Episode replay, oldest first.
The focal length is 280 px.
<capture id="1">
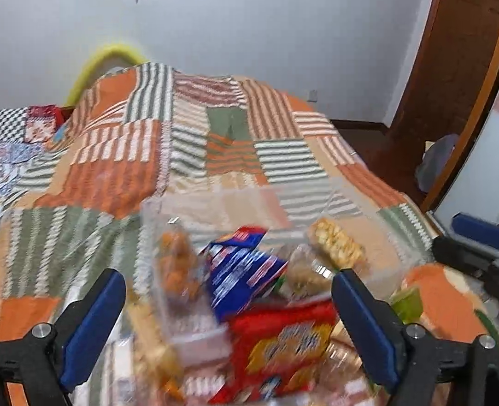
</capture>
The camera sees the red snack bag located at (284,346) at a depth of 7 inches.
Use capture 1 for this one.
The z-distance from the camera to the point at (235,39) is 54 inches.
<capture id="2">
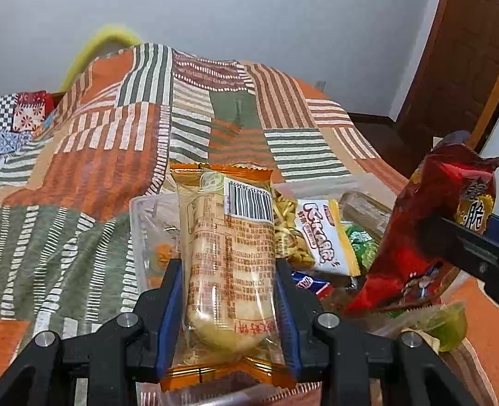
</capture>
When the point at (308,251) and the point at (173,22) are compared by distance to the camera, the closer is the point at (308,251).
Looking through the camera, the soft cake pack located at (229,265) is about 4 inches away.
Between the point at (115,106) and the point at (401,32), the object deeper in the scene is the point at (401,32).
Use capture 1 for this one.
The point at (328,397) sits 8 inches from the camera.
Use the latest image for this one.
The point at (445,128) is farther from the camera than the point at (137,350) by 61 inches.
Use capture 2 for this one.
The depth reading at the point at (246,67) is 27 inches.
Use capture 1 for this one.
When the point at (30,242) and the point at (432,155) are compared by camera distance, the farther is the point at (432,155).
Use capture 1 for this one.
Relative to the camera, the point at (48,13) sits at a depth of 34 inches.
